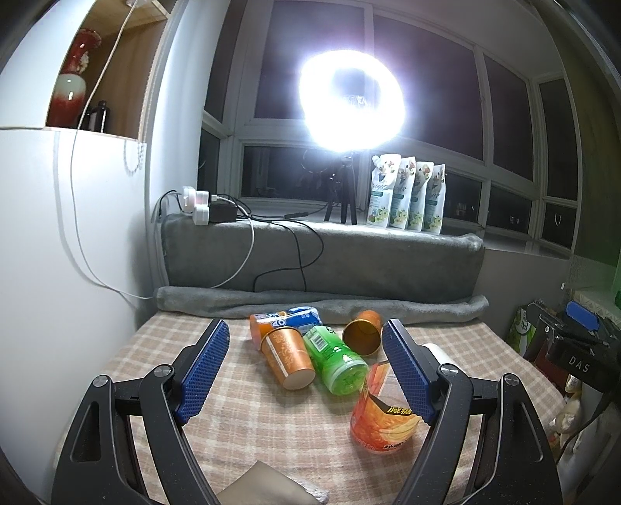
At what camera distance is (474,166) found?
1185 mm

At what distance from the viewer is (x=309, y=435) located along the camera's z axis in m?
0.24

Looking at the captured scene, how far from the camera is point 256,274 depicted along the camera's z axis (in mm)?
526

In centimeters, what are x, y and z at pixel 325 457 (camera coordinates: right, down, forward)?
(2.3, 23.2, 20.6)

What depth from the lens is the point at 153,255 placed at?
1.662ft

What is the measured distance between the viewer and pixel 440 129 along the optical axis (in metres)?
1.15

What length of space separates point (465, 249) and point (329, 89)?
54.5 cm

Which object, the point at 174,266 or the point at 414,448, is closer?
the point at 414,448

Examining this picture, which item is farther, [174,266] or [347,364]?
[174,266]

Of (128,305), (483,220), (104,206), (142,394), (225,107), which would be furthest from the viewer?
(483,220)

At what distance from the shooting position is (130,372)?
0.28 metres

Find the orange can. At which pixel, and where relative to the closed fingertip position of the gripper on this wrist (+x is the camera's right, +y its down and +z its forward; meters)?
(382,414), offset (0.077, 0.121, 0.063)

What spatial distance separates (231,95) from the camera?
3.278 ft

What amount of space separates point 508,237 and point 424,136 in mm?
1005

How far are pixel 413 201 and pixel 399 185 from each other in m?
0.07

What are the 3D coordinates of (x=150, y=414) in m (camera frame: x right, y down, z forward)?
(-0.048, 0.049, 0.051)

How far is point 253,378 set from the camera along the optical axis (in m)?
0.33

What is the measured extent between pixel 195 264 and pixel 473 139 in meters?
1.72
